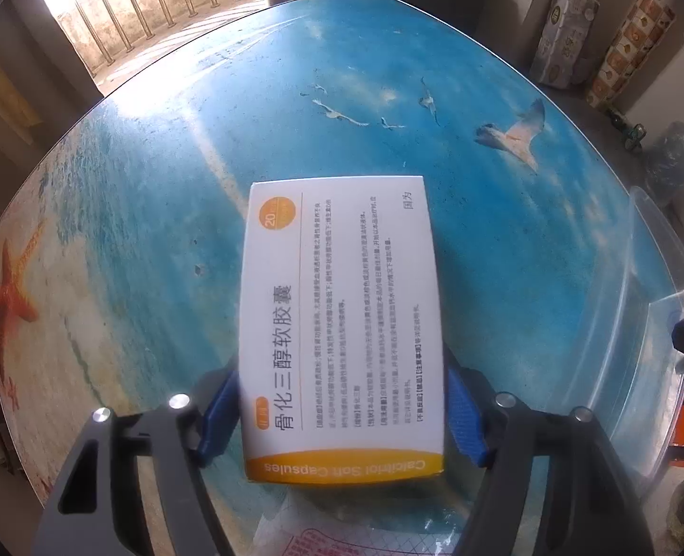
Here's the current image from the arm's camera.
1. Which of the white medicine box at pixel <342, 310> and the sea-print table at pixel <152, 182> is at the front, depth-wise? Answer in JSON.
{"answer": "white medicine box"}
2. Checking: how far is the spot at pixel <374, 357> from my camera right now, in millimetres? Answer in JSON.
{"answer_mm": 93}
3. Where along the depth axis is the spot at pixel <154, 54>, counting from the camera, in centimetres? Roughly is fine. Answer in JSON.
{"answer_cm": 21}
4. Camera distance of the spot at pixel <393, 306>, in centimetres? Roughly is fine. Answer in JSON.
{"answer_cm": 10}
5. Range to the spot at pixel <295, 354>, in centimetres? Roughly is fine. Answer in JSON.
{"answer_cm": 9}
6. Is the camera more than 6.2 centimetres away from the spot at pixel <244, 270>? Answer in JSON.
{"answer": true}
